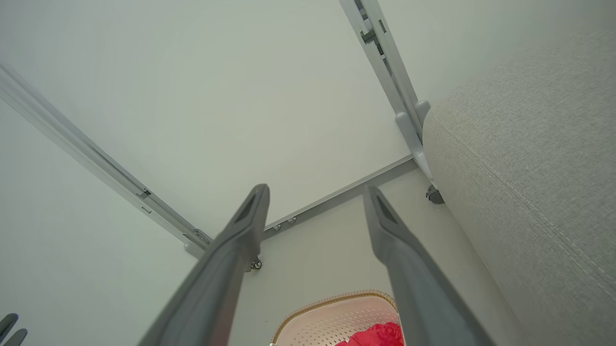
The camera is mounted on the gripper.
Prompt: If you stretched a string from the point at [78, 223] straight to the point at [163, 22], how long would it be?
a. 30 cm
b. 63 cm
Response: b

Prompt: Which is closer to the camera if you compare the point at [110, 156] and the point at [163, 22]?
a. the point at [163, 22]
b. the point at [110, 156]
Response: a

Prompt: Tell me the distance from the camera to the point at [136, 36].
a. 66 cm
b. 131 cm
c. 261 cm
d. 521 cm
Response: a

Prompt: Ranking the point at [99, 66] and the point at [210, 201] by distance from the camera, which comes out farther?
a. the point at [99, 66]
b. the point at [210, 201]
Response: b

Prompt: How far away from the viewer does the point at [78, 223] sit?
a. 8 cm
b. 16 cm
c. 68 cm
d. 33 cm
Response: c

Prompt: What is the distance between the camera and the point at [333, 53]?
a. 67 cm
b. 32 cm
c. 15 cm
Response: a

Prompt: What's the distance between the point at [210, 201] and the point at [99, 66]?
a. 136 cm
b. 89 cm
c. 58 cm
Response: c

